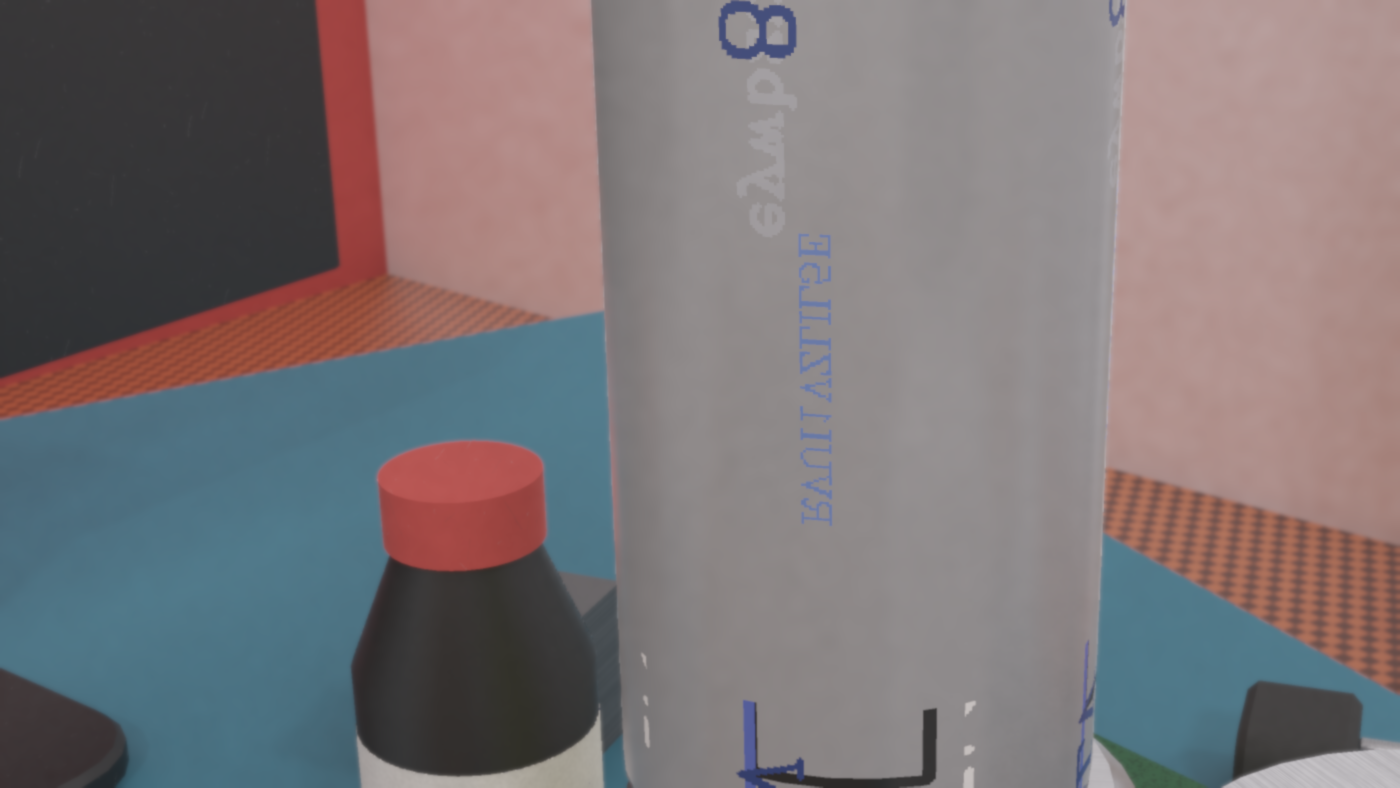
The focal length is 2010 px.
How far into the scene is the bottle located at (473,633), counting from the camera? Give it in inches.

approx. 14.1 inches

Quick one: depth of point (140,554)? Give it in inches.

approx. 25.1 inches

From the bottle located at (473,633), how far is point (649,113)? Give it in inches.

approx. 5.9 inches

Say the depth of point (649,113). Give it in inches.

approx. 9.2 inches

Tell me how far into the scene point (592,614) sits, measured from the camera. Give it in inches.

approx. 19.6 inches

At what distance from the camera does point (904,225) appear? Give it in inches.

approx. 8.9 inches

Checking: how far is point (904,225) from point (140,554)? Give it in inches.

approx. 18.2 inches

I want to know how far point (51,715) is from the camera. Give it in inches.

approx. 20.4 inches

